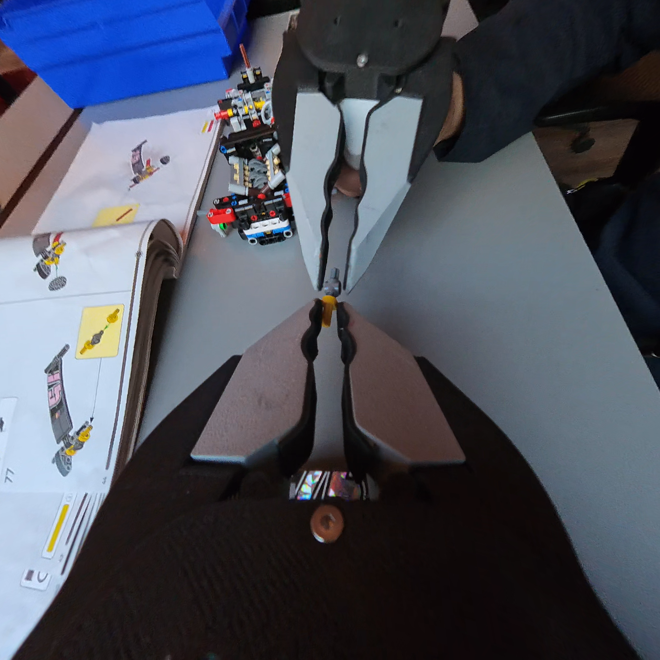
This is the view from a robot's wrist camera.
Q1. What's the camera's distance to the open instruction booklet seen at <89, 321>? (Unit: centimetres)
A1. about 20.1 cm

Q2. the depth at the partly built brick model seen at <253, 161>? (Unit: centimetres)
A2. about 25.2 cm

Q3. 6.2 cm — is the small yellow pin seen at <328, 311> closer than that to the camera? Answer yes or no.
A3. no

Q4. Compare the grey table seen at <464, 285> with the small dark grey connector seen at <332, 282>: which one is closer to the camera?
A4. the small dark grey connector

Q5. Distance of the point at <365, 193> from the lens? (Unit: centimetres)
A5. about 14.3 cm

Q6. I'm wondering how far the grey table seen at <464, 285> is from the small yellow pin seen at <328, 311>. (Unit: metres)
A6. about 0.116 m

